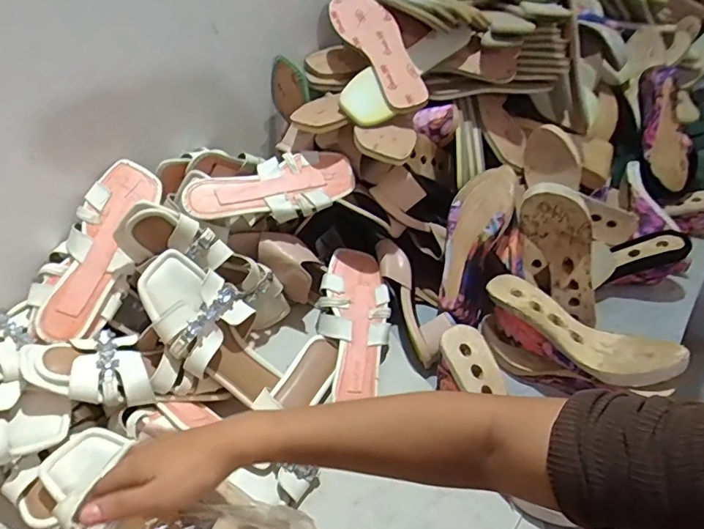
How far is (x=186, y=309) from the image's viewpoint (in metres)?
0.578

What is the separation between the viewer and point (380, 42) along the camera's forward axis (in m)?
0.730

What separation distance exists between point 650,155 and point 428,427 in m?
0.770

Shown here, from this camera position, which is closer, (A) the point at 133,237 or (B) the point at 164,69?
(A) the point at 133,237

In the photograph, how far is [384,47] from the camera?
72.7cm

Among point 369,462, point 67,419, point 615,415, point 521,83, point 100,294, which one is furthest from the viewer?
point 521,83

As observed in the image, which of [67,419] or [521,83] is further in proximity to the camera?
[521,83]

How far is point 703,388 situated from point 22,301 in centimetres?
177.6

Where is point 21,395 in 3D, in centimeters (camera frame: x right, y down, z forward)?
(-35.2, 13.9, 53.5)

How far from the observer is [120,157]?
635 millimetres

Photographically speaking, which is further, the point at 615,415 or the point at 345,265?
the point at 345,265

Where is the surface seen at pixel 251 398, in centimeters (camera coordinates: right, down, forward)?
(-12.3, 16.3, 61.5)

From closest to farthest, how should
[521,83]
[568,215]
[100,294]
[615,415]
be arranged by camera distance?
[615,415], [100,294], [568,215], [521,83]

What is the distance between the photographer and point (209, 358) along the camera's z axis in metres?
0.585

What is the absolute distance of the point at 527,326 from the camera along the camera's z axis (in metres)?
0.646

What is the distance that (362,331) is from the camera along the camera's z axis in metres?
0.673

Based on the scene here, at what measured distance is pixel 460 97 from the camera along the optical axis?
31.58 inches

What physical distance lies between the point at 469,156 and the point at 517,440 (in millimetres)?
511

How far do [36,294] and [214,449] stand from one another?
1.145ft

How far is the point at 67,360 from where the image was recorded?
1.780ft

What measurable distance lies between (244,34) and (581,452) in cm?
66.6

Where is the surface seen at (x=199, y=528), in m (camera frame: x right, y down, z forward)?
(-0.114, 0.197, 0.375)

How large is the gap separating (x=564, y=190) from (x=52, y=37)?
1.994ft
